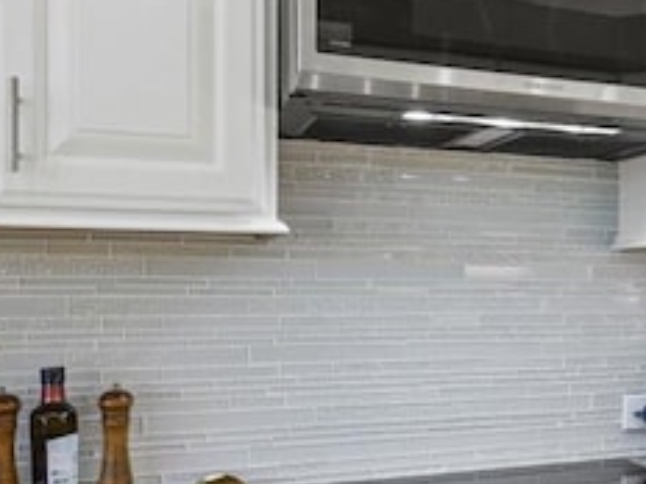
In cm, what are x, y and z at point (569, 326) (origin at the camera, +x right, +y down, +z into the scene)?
(54, 19, 196)

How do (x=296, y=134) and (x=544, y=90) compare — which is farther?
(x=296, y=134)

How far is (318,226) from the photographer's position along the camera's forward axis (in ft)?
6.12

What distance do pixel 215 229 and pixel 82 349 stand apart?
421 millimetres

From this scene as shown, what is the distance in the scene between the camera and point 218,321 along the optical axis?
1.82 m

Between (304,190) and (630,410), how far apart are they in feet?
2.85

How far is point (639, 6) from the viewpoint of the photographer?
1.51 metres

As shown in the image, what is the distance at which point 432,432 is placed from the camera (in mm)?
1878

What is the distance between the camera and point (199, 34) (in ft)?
5.01

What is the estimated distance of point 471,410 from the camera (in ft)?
6.22

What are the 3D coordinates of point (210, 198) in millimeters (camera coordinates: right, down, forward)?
(-163, -64, 1514)

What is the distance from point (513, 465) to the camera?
190cm

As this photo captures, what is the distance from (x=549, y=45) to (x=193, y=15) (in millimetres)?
558

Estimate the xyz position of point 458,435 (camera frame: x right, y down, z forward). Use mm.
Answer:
(282, 406, 1887)

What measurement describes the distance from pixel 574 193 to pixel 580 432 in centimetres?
54

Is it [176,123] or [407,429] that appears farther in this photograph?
[407,429]

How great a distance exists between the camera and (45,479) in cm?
165

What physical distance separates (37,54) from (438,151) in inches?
30.6

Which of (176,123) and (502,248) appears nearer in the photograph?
(176,123)

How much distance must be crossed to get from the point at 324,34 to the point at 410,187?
0.56 meters

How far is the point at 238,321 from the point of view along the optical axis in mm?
1823
